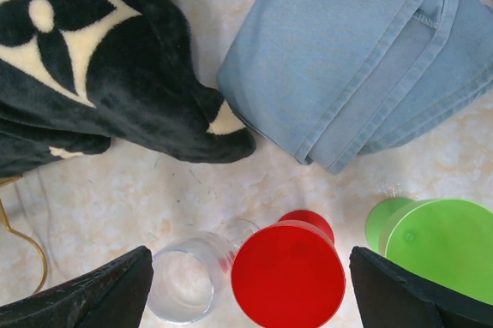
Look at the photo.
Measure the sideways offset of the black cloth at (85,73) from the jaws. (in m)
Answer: Maybe 0.148 meters to the left.
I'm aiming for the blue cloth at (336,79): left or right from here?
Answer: Pretty sure it's right.
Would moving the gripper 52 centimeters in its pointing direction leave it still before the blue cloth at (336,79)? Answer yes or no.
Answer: no
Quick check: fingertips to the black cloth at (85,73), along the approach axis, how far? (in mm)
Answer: Around 194 millimeters to go.
